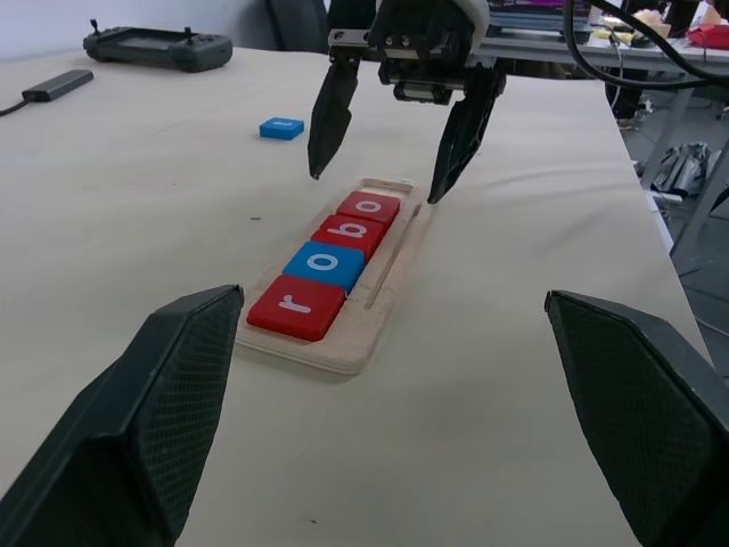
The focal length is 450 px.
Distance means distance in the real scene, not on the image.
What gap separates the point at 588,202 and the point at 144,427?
1.098 ft

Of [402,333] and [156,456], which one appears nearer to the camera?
[156,456]

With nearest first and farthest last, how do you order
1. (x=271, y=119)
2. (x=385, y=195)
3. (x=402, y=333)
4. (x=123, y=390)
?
(x=123, y=390), (x=402, y=333), (x=385, y=195), (x=271, y=119)

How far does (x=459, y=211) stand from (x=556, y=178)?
111 millimetres

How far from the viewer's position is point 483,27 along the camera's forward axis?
233 mm

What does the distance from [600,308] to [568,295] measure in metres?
0.01

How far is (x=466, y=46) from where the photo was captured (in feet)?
0.77

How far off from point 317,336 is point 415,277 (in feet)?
0.24

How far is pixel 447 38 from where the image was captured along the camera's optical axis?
21.9 cm

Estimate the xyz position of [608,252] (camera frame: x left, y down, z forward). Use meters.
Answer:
(-0.147, -0.014, 0.268)

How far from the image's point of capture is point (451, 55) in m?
0.23

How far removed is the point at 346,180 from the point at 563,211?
0.502ft

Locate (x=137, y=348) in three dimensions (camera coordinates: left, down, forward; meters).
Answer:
(0.035, 0.011, 0.068)

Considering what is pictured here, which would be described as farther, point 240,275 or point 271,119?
point 271,119

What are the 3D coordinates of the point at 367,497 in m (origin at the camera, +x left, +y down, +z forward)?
(-0.001, 0.069, 0.139)

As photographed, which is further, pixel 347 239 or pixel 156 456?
pixel 347 239

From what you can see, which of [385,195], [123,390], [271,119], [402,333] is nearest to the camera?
[123,390]

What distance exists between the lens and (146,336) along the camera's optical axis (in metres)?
0.07

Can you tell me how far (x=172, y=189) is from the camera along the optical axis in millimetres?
313

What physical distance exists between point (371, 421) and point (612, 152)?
1.231ft

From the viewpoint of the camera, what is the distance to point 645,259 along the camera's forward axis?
0.26 metres

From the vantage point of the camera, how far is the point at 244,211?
0.940 ft

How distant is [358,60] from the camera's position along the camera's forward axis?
0.26 metres
